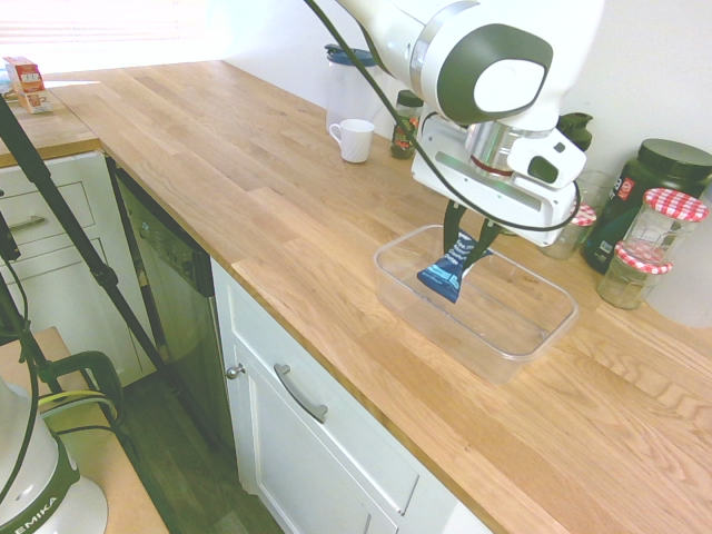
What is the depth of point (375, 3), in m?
0.406
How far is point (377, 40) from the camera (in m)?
0.433
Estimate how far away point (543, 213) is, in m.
0.480
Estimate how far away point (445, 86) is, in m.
0.364
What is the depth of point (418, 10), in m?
0.390
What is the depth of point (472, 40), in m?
0.344
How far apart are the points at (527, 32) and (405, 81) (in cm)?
11.6
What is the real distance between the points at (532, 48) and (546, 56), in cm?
1.9
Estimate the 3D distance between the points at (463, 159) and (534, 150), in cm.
9.4
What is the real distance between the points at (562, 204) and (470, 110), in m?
0.158
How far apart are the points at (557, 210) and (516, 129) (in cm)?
9.9
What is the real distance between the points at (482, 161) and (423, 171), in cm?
9.0
